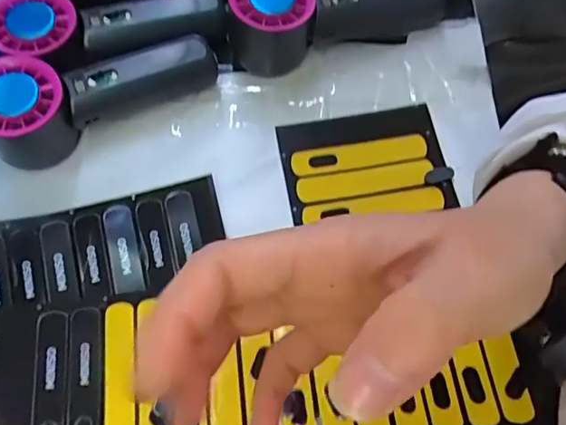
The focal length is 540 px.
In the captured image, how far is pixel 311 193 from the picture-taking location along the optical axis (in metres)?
0.35

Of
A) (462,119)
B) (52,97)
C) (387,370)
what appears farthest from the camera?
(462,119)

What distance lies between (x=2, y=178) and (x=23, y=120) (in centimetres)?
5.7

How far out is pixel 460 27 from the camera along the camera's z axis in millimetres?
398

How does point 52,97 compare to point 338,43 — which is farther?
point 338,43

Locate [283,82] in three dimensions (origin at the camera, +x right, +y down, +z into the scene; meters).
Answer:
(0.001, -0.093, 0.380)

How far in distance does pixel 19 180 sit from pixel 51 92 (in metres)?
0.07

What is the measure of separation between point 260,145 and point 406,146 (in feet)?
0.32

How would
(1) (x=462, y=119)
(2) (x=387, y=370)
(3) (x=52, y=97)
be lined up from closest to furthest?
(2) (x=387, y=370), (3) (x=52, y=97), (1) (x=462, y=119)

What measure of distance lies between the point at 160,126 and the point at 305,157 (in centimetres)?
10.5

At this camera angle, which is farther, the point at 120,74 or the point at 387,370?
the point at 120,74

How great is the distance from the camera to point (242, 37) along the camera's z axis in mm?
383

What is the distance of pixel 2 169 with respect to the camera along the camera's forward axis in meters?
0.36

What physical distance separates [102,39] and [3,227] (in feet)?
0.46

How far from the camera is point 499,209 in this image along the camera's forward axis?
7.43 inches

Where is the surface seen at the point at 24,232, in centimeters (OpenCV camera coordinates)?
(-16.0, 1.2, 33.2)

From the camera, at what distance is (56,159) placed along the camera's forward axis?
14.17 inches

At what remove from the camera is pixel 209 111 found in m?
0.38

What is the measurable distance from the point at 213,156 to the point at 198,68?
0.06 metres

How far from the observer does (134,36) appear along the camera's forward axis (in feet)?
1.20

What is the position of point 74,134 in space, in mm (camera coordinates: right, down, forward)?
(-138, -52, 354)

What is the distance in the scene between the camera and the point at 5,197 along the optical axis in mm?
358
